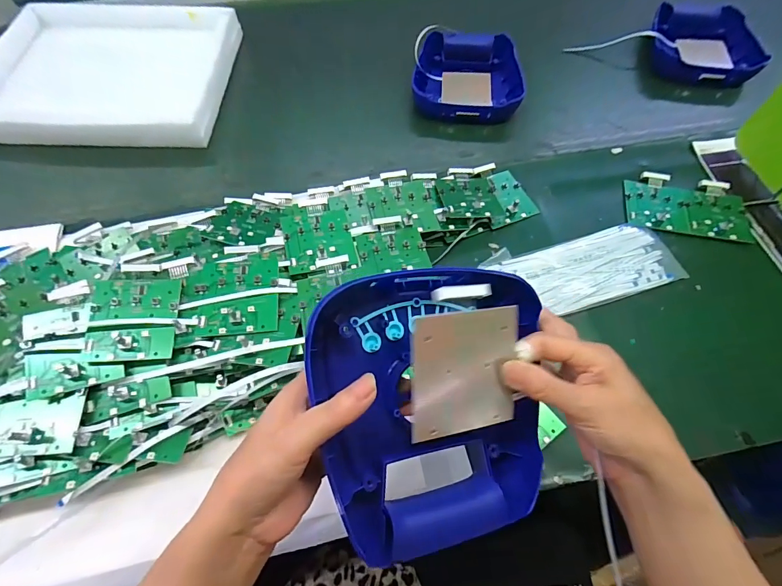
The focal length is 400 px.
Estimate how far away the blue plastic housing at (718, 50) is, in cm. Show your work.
Opposite edges: (651, 55), (770, 55)
Real size ≈ 21.6 cm
Size in the image = 770 - 651 = 119 px
Depth = focal length × real size / size in the image = 400 × 21.6 / 119 = 72.6 cm
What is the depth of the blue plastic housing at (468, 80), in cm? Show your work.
Opposite edges: (411, 83), (525, 83)
Real size ≈ 18.7 cm
Size in the image = 525 - 411 = 114 px
Depth = focal length × real size / size in the image = 400 × 18.7 / 114 = 65.6 cm
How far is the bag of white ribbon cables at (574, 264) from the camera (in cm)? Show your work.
Opposite edges: (485, 268), (687, 276)
Real size ≈ 24.4 cm
Size in the image = √((687 - 485)² + (276 - 268)²) = 202 px
Depth = focal length × real size / size in the image = 400 × 24.4 / 202 = 48.3 cm
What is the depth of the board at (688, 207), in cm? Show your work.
Opposite edges: (623, 199), (748, 218)
Real size ≈ 16.8 cm
Size in the image = √((748 - 623)² + (218 - 199)²) = 126 px
Depth = focal length × real size / size in the image = 400 × 16.8 / 126 = 53.3 cm
